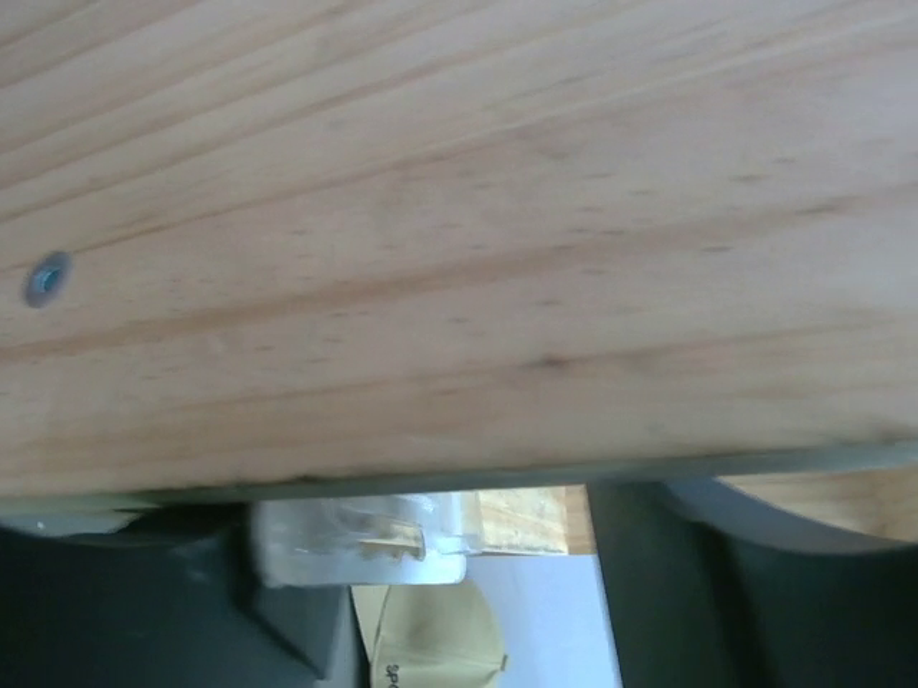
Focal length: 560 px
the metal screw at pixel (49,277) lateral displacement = left: 67 mm
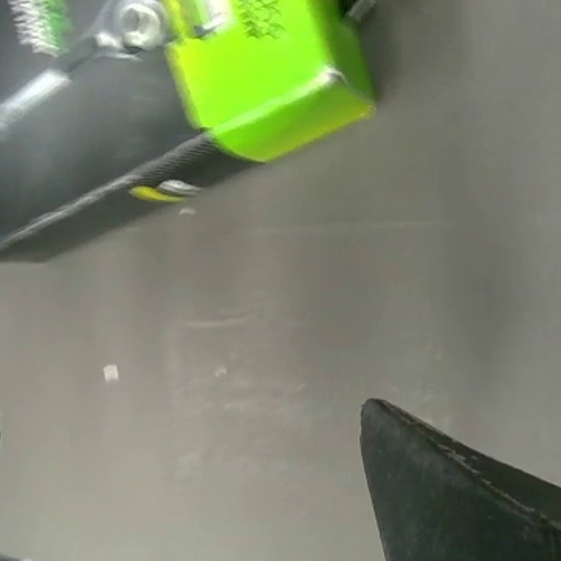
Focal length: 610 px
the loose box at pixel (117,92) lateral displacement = left: 23 mm
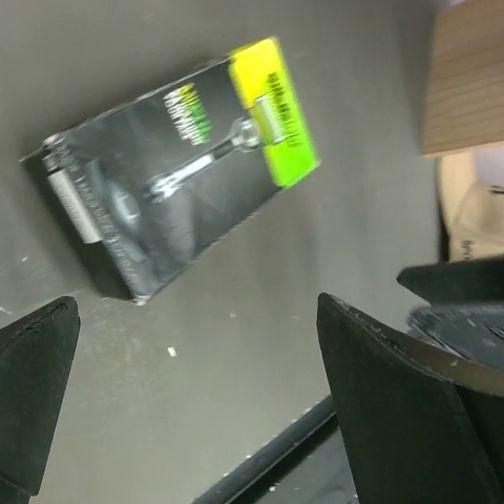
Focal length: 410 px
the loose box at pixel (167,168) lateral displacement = left: 17 mm
